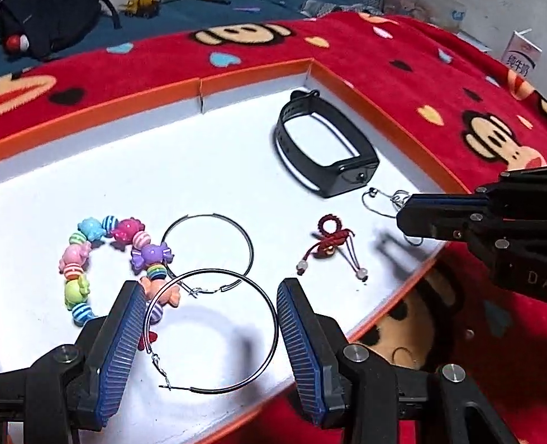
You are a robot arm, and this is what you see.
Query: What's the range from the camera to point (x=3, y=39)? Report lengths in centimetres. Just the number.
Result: 79.3
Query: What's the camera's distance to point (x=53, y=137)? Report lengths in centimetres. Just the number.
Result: 17.5
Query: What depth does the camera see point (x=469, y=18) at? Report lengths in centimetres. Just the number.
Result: 144.6
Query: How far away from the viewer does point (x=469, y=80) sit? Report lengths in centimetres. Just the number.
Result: 43.5
